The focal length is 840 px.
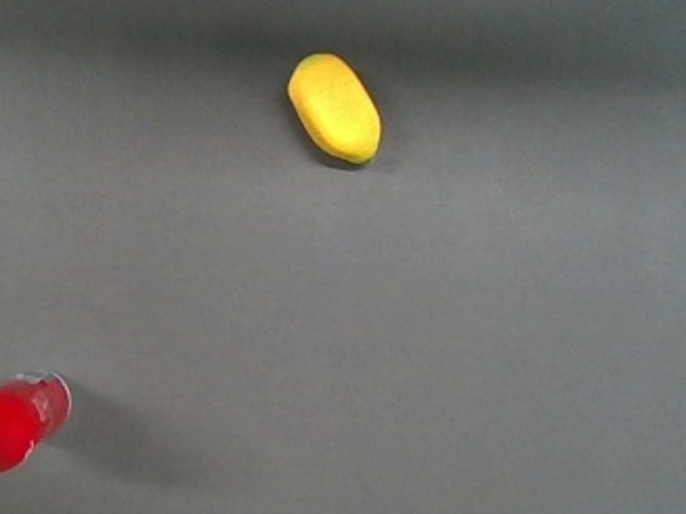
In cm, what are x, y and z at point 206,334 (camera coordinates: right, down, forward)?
(-10.4, 5.9, 62.8)

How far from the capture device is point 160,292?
0.623 meters

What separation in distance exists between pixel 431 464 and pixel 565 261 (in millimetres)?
186

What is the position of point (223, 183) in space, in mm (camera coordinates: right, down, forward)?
(-90, -55, 625)

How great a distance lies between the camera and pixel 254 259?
2.068ft

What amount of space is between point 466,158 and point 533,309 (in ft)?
0.413

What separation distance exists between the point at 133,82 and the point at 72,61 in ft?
0.159

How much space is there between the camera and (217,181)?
62.4 centimetres

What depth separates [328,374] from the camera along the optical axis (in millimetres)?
642

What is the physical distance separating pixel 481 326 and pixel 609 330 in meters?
0.096

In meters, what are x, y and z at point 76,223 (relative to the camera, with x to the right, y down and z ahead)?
(-0.202, -0.026, 0.613)

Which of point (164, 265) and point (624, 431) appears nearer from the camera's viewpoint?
point (164, 265)

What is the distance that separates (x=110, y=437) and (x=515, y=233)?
34.6 centimetres

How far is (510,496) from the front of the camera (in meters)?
0.668

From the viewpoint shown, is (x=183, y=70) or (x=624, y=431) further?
(x=624, y=431)

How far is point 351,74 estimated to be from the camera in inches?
24.01

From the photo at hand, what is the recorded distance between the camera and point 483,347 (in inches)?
25.83

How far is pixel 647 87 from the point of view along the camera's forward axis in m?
0.665

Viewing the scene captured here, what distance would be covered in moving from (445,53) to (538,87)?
0.240 ft

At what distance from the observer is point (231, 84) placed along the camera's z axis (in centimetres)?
62.4
